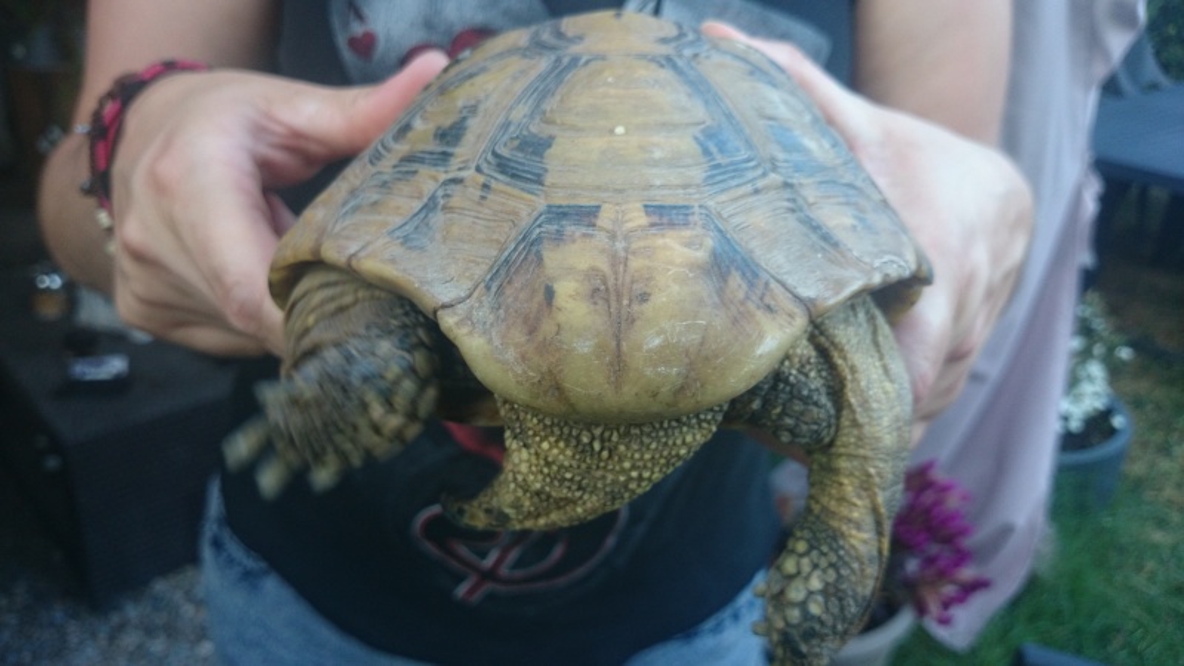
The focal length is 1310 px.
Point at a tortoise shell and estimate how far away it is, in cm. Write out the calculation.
Position in the image: (610, 216)
Edges: (308, 207), (907, 234)
Span in the image = √((907 − 308)² + (234 − 207)²) = 600 px
Actual span ≈ 13.8 cm
Distance = focal length × actual span ÷ span in the image = 1310 × 13.8 ÷ 600 = 30.1 cm
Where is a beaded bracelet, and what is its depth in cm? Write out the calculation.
Position in the image: (113, 125)
Edges: (95, 218), (156, 62)
Span in the image = √((156 − 95)² + (218 − 62)²) = 168 px
Actual span ≈ 4.9 cm
Distance = focal length × actual span ÷ span in the image = 1310 × 4.9 ÷ 168 = 38.2 cm
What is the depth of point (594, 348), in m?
0.272
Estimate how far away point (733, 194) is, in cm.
30.2
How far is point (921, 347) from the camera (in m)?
0.350
